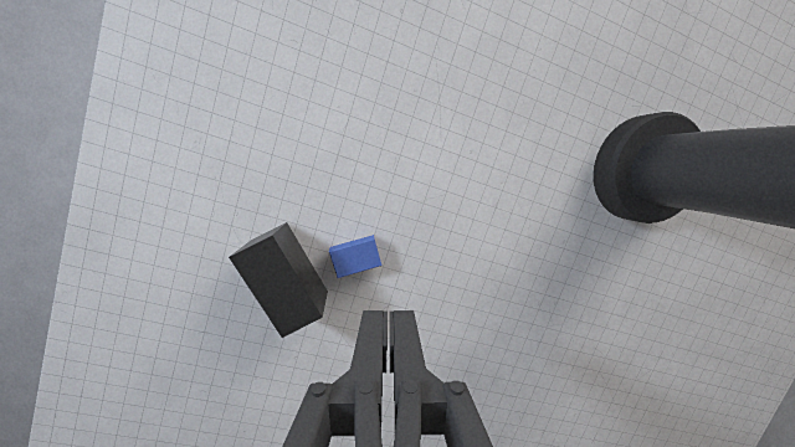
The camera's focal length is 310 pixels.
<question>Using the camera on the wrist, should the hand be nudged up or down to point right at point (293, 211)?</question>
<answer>Up.</answer>
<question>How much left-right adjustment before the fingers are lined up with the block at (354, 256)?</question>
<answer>26 millimeters left.</answer>
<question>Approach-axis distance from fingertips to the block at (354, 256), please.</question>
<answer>94 millimeters.</answer>
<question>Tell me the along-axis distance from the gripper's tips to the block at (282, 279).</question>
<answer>58 millimeters.</answer>
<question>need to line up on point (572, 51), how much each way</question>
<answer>144 millimeters right and 132 millimeters up.</answer>
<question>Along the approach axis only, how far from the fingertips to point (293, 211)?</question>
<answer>108 millimeters.</answer>
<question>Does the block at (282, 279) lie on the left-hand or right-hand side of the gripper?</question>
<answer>Left.</answer>
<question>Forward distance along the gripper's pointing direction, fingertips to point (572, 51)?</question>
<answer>154 millimeters.</answer>
